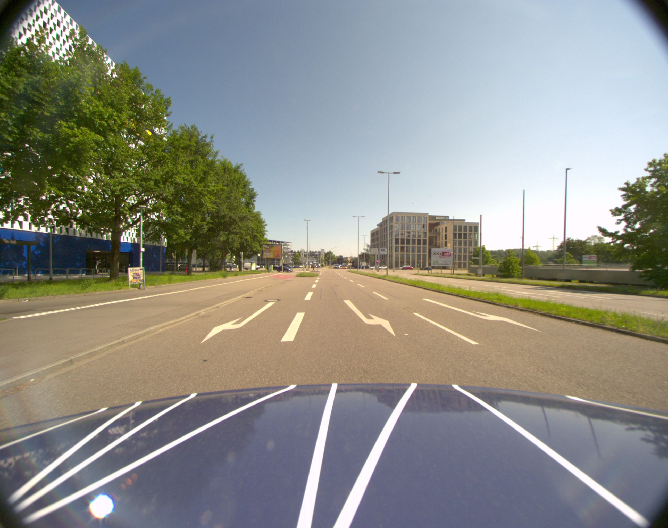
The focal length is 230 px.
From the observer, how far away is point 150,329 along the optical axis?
6075 millimetres

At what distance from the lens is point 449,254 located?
56067 millimetres

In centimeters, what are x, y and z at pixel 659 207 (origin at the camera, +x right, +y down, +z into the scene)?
(2283, -418, 1652)

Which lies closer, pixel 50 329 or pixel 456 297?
pixel 50 329

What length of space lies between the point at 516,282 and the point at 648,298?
10.2m

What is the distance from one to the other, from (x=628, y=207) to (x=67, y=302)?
118ft

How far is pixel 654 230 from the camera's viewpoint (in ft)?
60.6

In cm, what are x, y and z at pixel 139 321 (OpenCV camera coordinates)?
(-569, 159, 683)

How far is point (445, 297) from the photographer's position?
11731 mm

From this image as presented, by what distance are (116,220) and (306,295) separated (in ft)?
55.0

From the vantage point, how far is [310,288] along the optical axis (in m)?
17.0

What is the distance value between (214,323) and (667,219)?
104 ft

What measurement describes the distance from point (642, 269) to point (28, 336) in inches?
1388

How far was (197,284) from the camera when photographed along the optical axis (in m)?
17.9

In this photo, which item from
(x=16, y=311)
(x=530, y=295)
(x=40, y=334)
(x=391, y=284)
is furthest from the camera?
(x=391, y=284)

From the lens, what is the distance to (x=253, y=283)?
803 inches

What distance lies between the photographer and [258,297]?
42.1 ft

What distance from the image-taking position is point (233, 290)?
15.0 meters

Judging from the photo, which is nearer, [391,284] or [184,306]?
[184,306]

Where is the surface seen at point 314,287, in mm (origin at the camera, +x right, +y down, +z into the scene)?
(-1543, 1583, 17712)

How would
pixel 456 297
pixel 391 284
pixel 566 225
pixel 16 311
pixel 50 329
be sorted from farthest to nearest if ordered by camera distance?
1. pixel 566 225
2. pixel 391 284
3. pixel 456 297
4. pixel 16 311
5. pixel 50 329

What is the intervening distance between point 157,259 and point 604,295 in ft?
183
